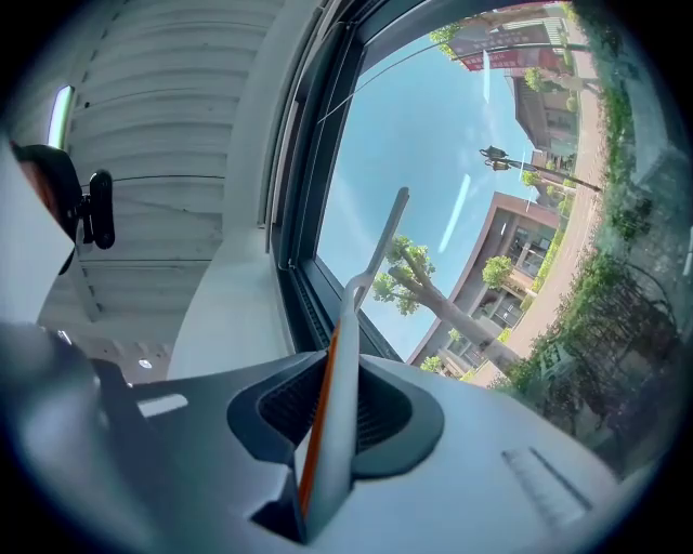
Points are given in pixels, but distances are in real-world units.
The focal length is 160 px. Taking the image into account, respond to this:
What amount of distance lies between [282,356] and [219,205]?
1.396 m

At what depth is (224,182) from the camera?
0.934 meters

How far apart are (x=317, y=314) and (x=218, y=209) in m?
1.385

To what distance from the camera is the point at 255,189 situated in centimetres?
95.1

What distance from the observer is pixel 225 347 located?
265mm

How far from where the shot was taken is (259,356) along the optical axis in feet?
0.900

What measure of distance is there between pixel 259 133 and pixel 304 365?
129.1 centimetres

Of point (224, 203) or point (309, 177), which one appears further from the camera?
point (224, 203)

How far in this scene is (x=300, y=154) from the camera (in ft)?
1.205

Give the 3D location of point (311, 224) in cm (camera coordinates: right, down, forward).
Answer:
(-9.3, -14.4, 46.5)

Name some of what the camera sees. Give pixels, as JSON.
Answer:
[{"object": "squeegee", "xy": [368, 272]}]

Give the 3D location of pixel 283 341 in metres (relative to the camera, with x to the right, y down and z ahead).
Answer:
(-0.127, 0.145, 0.322)

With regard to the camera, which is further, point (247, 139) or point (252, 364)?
point (247, 139)

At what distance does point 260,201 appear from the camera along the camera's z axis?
98.4 cm

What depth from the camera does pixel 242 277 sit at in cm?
48.5

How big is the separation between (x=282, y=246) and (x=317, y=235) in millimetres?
118

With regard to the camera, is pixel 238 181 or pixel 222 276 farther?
pixel 238 181

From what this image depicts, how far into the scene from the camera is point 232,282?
17.61 inches
